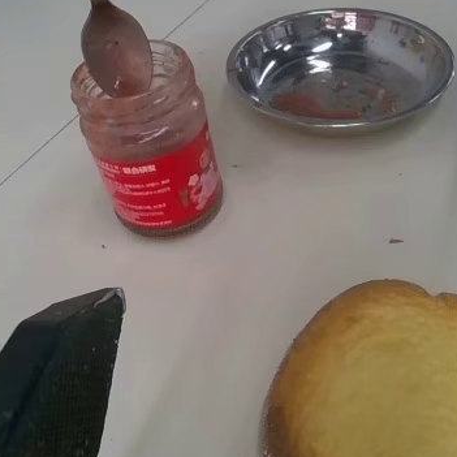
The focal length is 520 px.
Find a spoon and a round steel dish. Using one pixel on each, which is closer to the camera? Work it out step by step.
Spoon: pixel (108, 34), depth ≈ 19.6 cm
Round steel dish: pixel (343, 67), depth ≈ 34.9 cm
Comparison: 19.6 < 34.9
Closer to the camera: spoon
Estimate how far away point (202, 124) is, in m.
0.229
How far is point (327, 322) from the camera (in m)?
0.195
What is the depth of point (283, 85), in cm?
34.1
